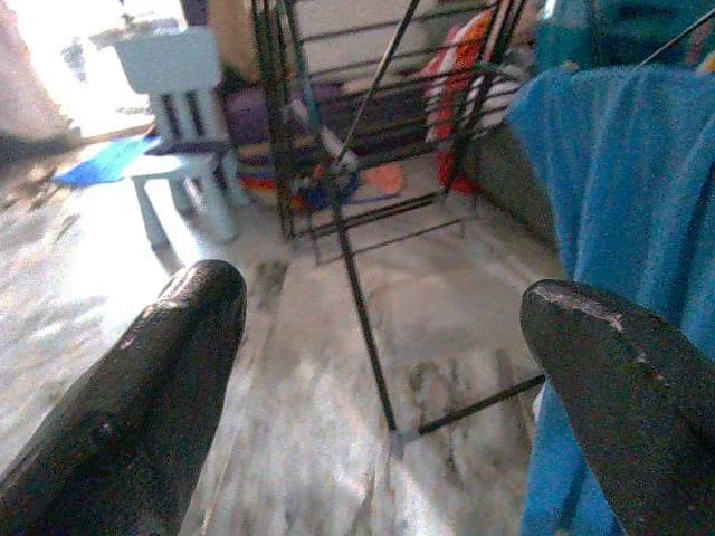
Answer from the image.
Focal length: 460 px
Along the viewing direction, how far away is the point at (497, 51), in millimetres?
Maybe 1082 millimetres.
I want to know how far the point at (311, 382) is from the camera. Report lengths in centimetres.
It's roughly 101.1 centimetres from the lens.
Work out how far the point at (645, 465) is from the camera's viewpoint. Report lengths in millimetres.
It's about 67 millimetres away.
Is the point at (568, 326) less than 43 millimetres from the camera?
No
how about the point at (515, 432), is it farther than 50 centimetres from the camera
Yes
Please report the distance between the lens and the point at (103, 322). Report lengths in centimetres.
The camera is 124.5 centimetres from the point at (103, 322).
